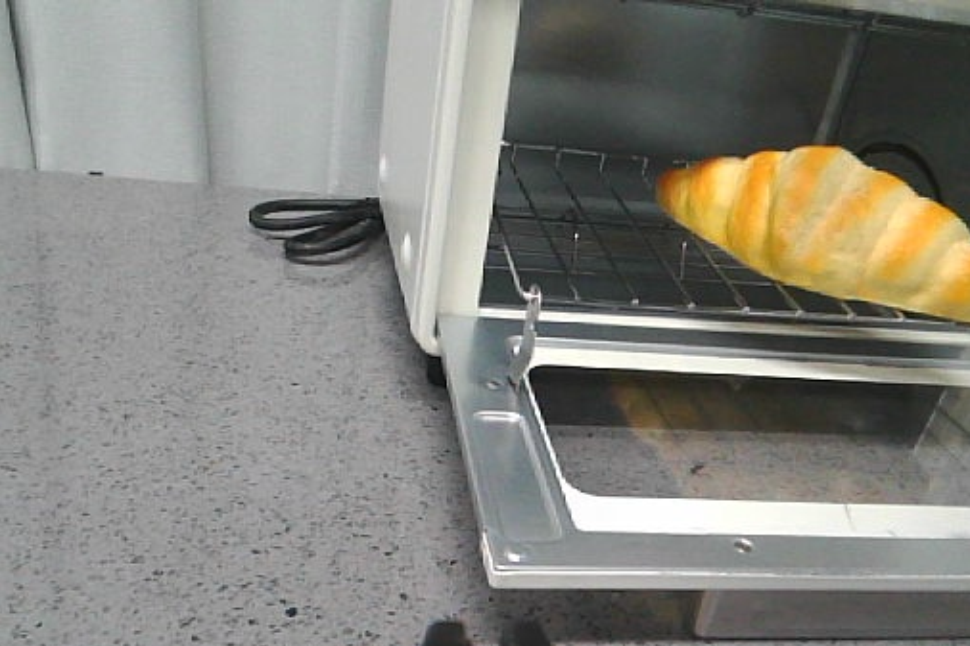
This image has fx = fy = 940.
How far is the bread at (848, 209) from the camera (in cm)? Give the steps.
Actual size: about 5.4 cm
Endpoints: (825, 294), (861, 163)
Size in the image = sqrt((861 - 825)^2 + (294 - 163)^2) = 136 px
Depth = focal length * actual size / size in the image = 940 * 5.4 / 136 = 37.3 cm
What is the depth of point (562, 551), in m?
0.285
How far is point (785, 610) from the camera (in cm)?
30.7
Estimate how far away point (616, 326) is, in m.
0.418
